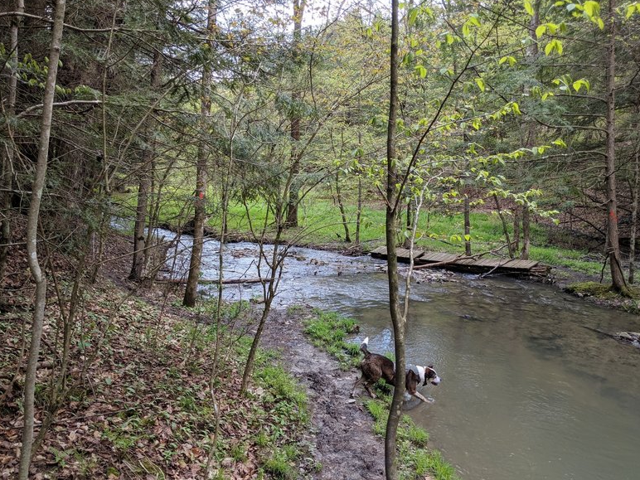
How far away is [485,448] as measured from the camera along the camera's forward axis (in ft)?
17.3

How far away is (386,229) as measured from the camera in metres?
2.96

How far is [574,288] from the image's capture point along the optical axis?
43.3 feet

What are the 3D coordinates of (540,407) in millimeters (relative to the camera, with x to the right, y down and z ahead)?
(3615, 2738, 6278)

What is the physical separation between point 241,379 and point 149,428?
6.30 ft

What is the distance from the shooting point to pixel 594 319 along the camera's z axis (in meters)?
10.5

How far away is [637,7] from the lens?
213 centimetres

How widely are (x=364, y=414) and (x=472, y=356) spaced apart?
3.36 m

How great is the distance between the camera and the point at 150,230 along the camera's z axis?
740cm

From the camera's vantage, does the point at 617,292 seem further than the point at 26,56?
Yes

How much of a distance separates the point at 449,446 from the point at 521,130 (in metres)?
13.3

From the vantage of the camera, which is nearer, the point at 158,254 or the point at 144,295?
the point at 158,254

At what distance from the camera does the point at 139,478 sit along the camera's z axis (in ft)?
11.3

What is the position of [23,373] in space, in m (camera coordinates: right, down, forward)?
(-2.99, 1.35, 3.92)

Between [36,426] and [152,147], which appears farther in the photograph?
[152,147]

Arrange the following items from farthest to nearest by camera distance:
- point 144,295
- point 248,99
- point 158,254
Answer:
1. point 144,295
2. point 158,254
3. point 248,99

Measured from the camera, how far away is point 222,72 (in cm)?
612

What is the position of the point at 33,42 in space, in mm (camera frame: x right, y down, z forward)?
(-3789, -2612, 5123)

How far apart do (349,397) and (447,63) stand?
1153 centimetres

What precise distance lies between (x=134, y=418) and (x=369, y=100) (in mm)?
6815

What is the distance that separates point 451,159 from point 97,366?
4748 mm

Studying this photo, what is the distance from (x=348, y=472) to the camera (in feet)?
14.9

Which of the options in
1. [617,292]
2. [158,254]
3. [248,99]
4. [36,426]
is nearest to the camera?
[36,426]
